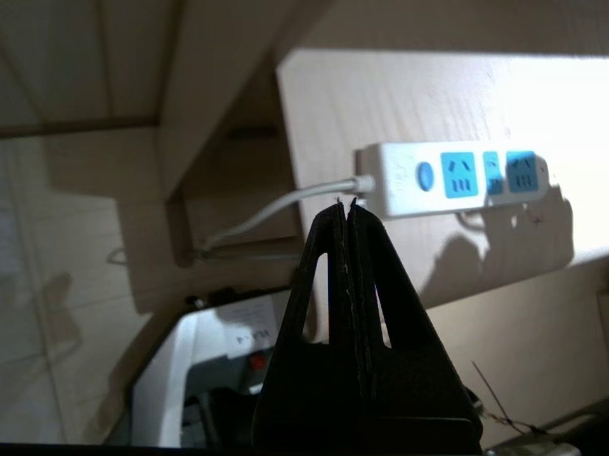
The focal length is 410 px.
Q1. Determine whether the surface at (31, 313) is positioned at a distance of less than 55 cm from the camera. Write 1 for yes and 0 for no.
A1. 0

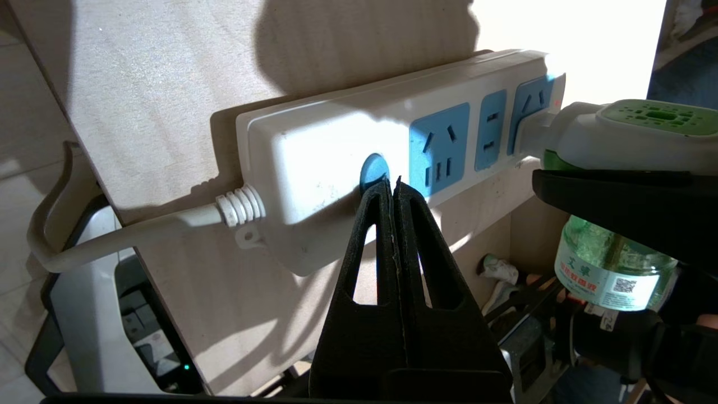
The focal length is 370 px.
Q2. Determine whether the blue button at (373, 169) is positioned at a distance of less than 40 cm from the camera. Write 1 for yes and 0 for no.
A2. 1

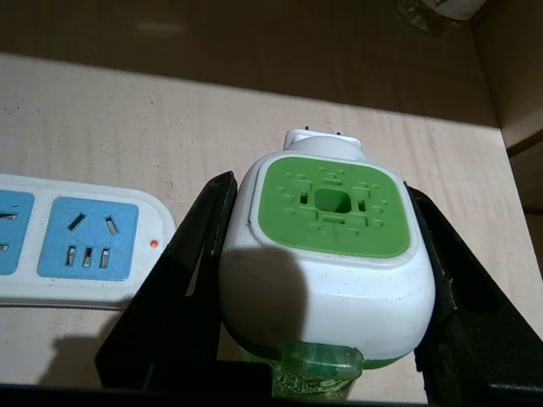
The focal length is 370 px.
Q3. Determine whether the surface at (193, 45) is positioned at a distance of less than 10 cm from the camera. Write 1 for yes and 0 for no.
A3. 0

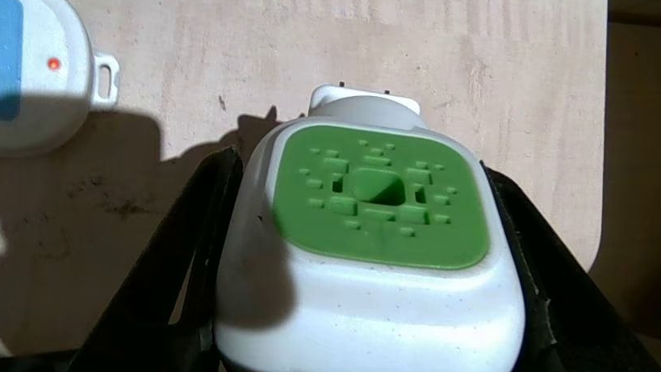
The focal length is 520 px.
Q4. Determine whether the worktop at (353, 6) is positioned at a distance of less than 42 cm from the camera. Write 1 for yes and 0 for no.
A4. 1

